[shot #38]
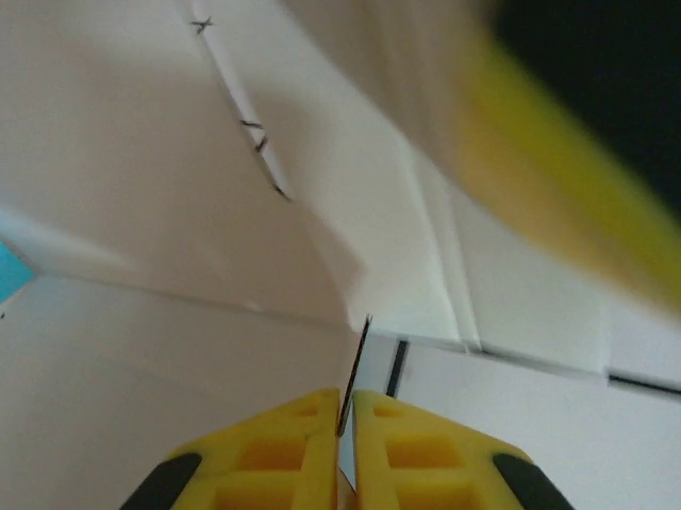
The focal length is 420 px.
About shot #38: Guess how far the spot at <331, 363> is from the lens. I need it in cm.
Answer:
15.2 cm
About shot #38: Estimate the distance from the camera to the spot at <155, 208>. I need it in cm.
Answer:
13.3 cm
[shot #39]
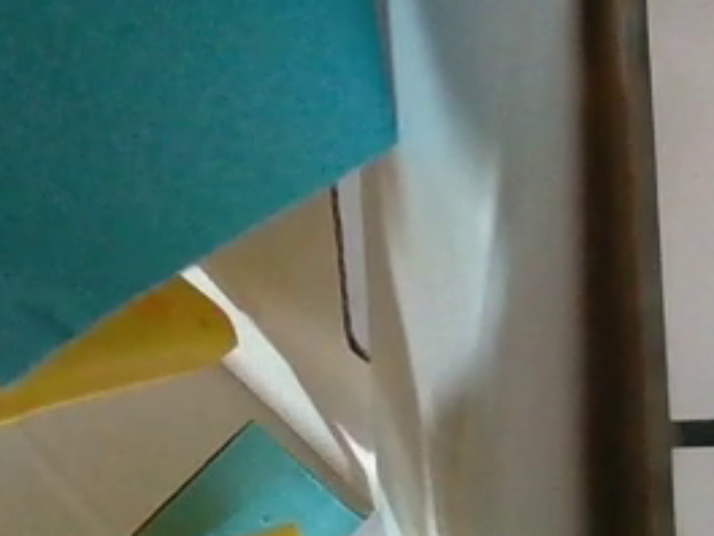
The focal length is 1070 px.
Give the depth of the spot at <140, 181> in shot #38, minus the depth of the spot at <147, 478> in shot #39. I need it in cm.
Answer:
-4.6 cm
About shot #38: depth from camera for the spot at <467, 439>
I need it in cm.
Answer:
6.8 cm
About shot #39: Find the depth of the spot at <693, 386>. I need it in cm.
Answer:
15.3 cm
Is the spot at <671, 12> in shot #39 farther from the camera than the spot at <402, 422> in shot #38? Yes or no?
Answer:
yes
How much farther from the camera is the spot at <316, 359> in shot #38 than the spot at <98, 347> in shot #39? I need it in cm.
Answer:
4.7 cm
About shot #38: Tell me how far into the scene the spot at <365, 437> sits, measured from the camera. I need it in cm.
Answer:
6.9 cm
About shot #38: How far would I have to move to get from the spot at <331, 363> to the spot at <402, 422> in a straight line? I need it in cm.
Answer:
8.0 cm
